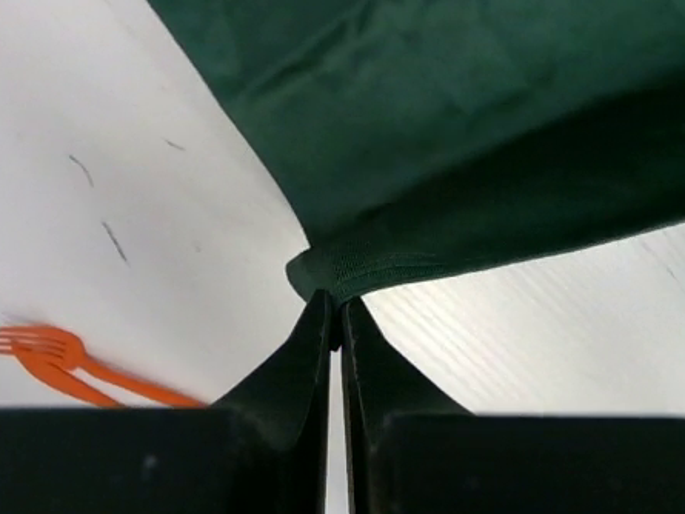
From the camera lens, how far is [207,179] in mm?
308

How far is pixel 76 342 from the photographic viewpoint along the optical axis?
1.143 ft

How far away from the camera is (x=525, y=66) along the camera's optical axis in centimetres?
26.5

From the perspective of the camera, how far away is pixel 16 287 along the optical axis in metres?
0.343

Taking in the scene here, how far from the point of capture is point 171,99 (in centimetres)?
29.6

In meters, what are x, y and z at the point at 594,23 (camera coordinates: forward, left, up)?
(0.255, -0.109, 0.101)

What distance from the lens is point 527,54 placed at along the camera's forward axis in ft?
0.863

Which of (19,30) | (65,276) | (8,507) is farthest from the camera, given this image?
(65,276)

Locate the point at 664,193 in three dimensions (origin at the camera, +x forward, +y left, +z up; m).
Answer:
(0.267, -0.144, 0.029)

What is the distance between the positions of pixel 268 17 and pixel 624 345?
0.239 metres

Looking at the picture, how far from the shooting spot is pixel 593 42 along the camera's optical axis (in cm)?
25.8

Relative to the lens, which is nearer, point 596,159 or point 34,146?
point 596,159

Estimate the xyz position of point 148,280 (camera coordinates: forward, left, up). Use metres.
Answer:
(0.331, 0.106, -0.013)

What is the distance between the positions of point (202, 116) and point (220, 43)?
37 millimetres

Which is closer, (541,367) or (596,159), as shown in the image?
(596,159)

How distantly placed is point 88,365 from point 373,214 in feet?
0.622

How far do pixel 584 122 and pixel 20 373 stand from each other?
13.40 inches

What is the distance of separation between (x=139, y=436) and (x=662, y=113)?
0.287 m

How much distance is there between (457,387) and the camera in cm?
32.8

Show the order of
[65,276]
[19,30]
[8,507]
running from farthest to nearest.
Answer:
[65,276], [19,30], [8,507]

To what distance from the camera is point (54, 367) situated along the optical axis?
0.355 meters

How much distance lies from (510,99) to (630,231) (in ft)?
0.277

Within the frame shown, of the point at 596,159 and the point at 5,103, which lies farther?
the point at 5,103
